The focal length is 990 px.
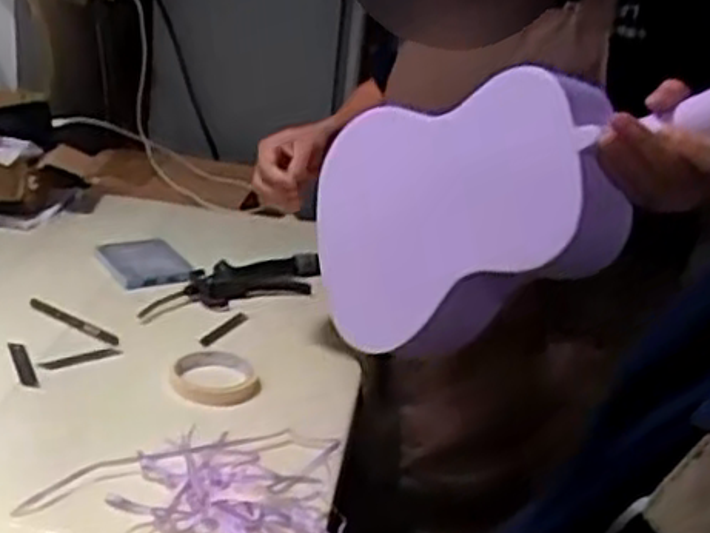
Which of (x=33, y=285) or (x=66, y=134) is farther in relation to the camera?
(x=66, y=134)

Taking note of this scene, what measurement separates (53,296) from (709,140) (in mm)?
720

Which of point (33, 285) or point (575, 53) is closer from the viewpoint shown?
point (575, 53)

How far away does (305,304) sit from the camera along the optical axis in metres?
1.152

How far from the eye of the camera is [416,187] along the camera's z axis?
808 millimetres

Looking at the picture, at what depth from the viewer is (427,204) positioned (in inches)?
32.05

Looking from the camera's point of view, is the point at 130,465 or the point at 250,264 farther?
the point at 250,264

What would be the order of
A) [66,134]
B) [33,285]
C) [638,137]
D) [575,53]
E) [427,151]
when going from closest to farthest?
[638,137], [427,151], [575,53], [33,285], [66,134]

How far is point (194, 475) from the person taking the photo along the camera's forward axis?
0.826 metres

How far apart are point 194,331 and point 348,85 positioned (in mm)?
557

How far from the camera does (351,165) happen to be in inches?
32.06

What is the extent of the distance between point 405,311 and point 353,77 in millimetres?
684

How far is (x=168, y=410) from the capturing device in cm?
90.9

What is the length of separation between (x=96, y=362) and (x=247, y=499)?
27.9 centimetres

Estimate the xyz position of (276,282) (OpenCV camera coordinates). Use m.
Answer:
(-0.094, 0.019, 1.180)

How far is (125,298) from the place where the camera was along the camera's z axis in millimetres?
1108

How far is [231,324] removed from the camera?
3.558 ft

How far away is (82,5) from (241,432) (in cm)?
68.9

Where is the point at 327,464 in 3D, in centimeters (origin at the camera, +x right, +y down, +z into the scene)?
(-2.5, 17.3, 86.7)

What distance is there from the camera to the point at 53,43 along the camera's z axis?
51.04 inches

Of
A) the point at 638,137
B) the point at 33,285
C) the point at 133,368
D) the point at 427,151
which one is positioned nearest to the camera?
the point at 638,137

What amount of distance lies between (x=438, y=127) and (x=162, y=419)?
1.187 feet

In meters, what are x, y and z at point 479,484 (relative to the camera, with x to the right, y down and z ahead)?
(0.123, 0.218, 1.005)
